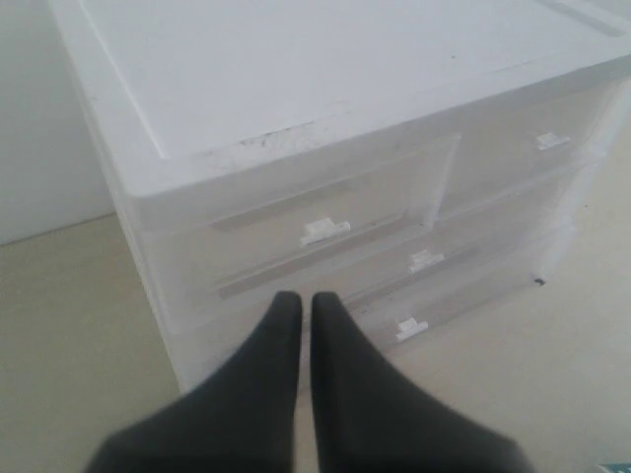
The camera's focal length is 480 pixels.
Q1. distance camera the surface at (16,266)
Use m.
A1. roughly 0.48 m

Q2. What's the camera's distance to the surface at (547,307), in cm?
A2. roughly 45 cm

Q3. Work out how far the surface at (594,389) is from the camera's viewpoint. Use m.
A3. roughly 0.39 m

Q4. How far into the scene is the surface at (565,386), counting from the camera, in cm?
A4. roughly 39 cm

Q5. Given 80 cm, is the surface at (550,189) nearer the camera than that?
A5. yes

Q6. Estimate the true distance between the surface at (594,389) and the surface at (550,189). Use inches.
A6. roughly 6 in

